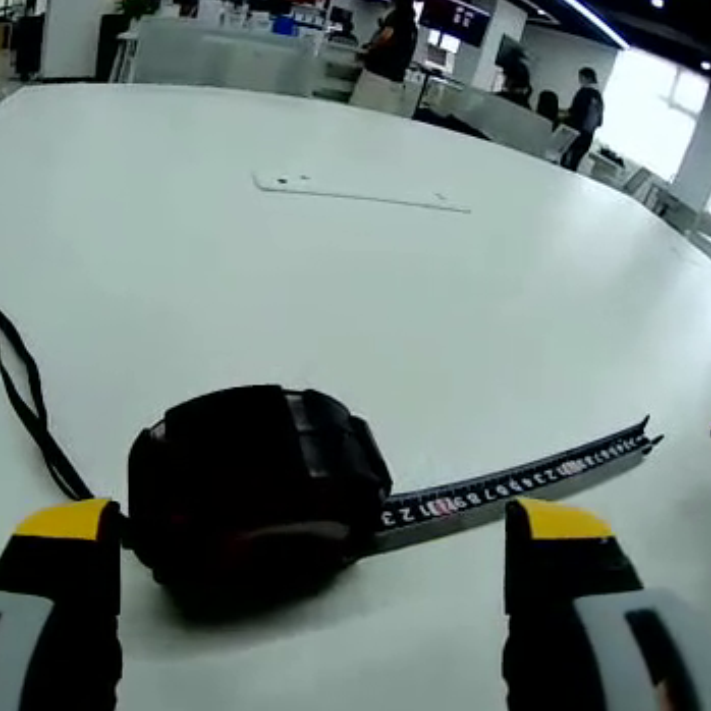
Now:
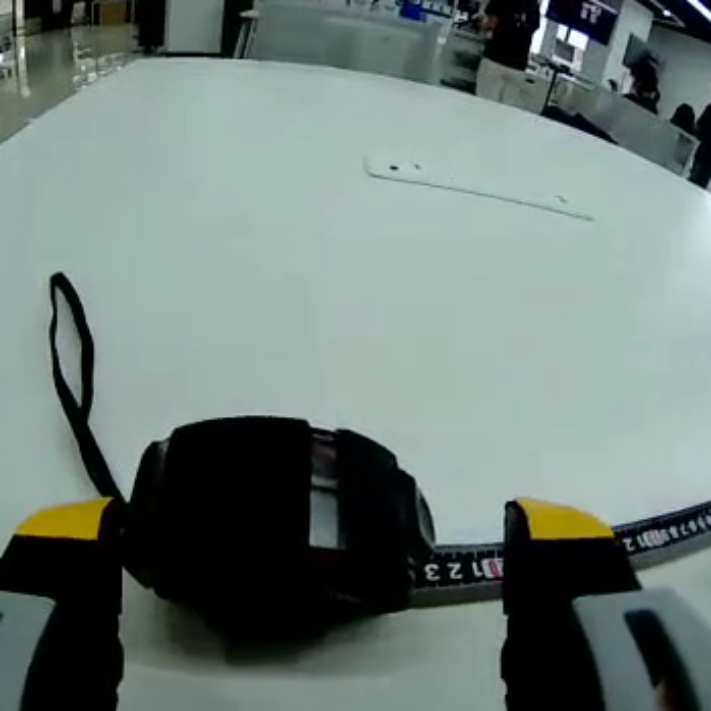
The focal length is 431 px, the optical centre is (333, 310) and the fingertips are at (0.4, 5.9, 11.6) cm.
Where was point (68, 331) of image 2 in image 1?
[10, 357]
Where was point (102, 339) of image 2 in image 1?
[44, 363]
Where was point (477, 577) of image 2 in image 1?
[426, 516]
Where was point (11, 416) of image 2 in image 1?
out of view
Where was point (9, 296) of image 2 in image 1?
out of view
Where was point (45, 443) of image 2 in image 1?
[9, 460]
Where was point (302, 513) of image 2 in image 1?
[297, 456]
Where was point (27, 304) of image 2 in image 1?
out of view
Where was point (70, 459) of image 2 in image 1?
[36, 473]
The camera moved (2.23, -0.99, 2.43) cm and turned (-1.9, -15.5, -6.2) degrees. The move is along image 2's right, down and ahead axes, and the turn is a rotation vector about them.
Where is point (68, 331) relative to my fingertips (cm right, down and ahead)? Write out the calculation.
Match in image 1: (10, 357)
Lens distortion: too large to triangulate
Estimated depth ≈ 20.8 cm
Right of the camera ≈ -14.8 cm
Down from the camera ≈ 1.1 cm
Offset = (right, down, depth) - fingertips = (-14.8, 1.1, 20.8) - (0.4, 5.9, 11.6) = (-15.2, -4.8, 9.2) cm
Between the fingers? no
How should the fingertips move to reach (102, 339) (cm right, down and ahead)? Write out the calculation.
Match in image 1: (44, 363)
Lens distortion: too large to triangulate
Estimated depth ≈ 20.8 cm
Right of the camera ≈ -12.4 cm
Down from the camera ≈ 1.5 cm
Offset = (right, down, depth) - fingertips = (-12.4, 1.5, 20.8) - (0.4, 5.9, 11.6) = (-12.8, -4.4, 9.2) cm
Between the fingers? no
